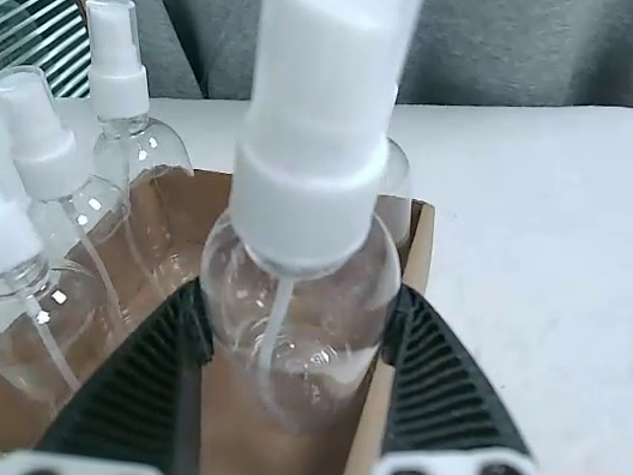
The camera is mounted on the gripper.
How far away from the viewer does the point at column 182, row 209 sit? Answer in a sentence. The distance between the lens and the point at column 182, row 209 is 288 millimeters.
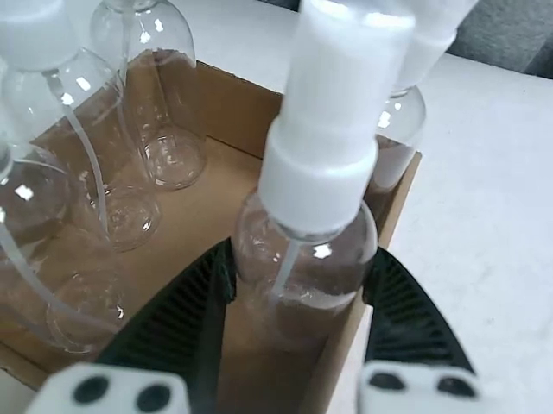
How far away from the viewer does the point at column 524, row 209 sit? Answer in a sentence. The distance between the lens and the point at column 524, row 209 is 247 millimeters.
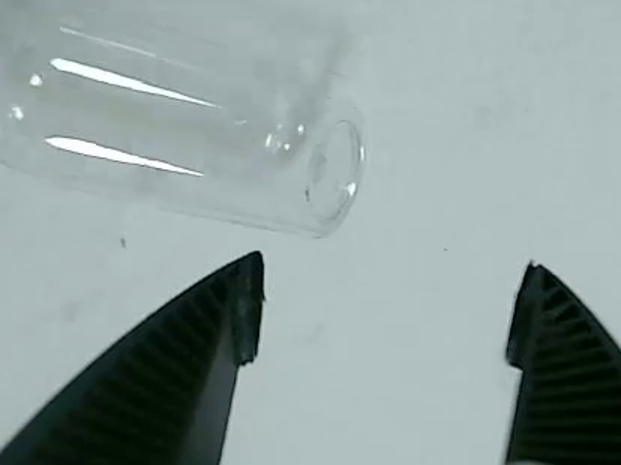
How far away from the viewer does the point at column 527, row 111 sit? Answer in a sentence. The distance between the lens and the point at column 527, row 111 is 238 millimeters.
